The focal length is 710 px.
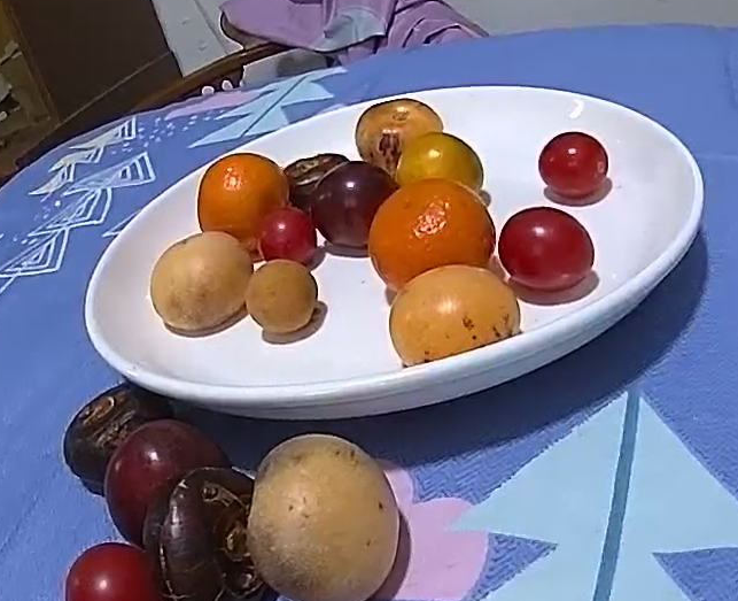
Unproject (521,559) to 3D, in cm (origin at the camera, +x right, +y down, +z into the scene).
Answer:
(4.0, 6.6, 17.2)

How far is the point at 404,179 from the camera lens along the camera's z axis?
0.30m

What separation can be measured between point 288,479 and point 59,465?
13.8 cm

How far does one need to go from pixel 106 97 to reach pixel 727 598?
4.411 feet

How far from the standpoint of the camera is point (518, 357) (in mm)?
188

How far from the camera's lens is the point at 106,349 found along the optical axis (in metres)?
0.24

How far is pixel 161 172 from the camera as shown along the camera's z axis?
503 millimetres

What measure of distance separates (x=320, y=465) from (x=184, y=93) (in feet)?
3.67

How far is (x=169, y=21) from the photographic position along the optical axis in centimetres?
144.7

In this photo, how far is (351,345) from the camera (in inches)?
9.95

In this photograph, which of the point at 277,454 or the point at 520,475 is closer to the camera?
the point at 277,454

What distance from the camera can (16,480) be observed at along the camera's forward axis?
255 mm

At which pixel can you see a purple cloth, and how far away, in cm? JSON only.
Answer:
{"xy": [343, 6], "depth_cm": 107.6}

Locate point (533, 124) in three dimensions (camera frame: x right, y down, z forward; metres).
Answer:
(0.082, -0.093, 0.353)

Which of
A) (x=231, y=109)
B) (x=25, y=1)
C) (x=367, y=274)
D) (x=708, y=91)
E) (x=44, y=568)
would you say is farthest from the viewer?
(x=25, y=1)

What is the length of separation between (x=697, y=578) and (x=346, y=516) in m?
0.09

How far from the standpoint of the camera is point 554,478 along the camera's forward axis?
0.19 metres

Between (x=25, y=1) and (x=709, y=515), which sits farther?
(x=25, y=1)

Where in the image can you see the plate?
(631, 237)
